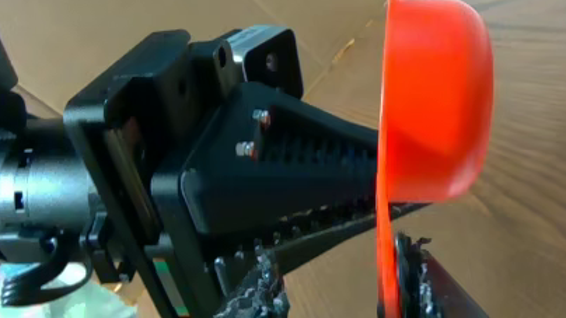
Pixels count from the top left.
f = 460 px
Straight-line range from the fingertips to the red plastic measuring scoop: 5.9 cm.
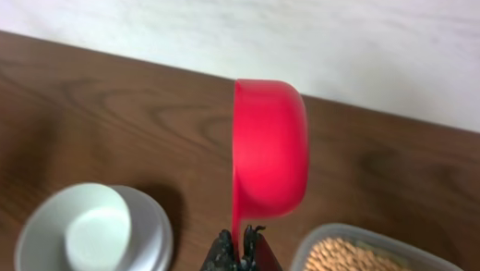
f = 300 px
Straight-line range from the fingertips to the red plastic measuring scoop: 3.7 cm.
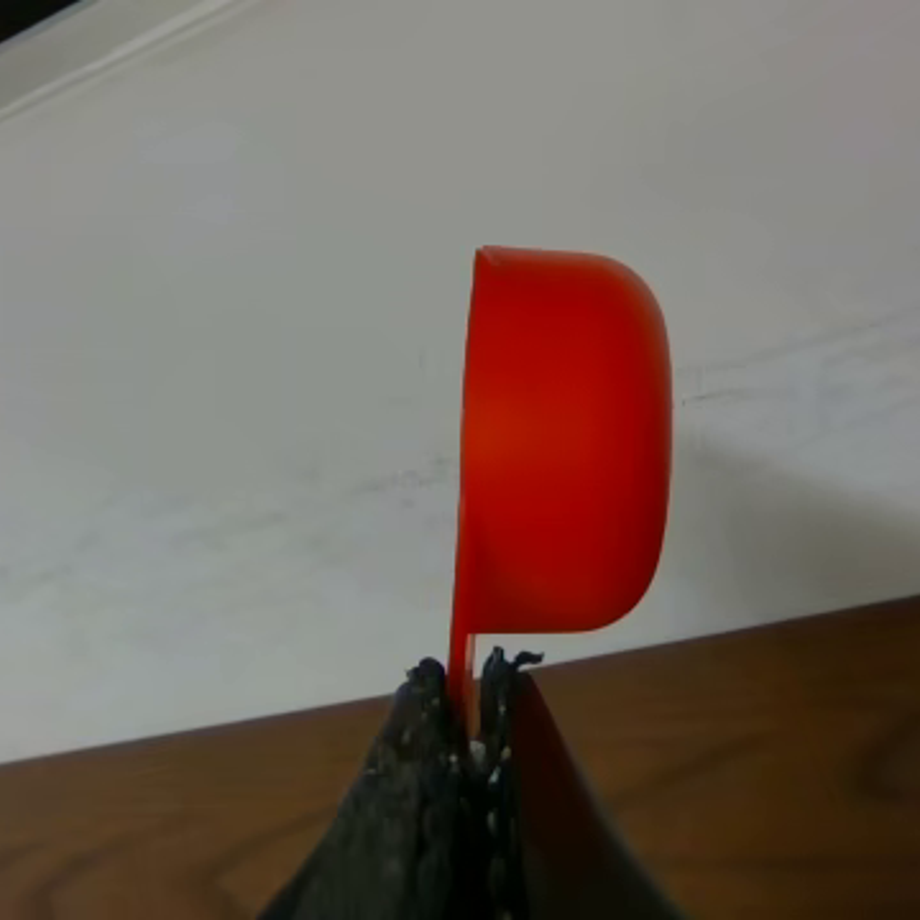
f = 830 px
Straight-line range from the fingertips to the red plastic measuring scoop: 4.1 cm.
